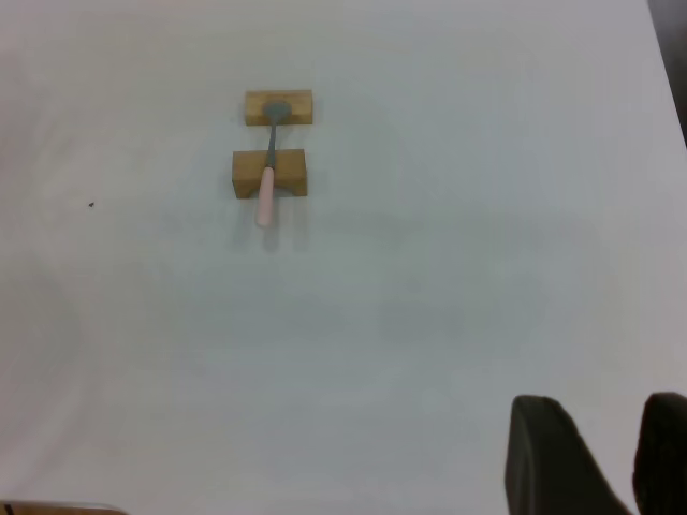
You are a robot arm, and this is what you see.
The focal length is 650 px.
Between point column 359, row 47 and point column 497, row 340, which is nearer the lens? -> point column 497, row 340
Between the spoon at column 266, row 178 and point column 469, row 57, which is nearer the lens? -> spoon at column 266, row 178
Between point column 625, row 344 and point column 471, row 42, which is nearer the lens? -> point column 625, row 344
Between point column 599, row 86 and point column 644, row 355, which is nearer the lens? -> point column 644, row 355
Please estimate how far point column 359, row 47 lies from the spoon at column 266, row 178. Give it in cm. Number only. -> 20.7
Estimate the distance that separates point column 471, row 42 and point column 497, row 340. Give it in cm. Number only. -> 32.6
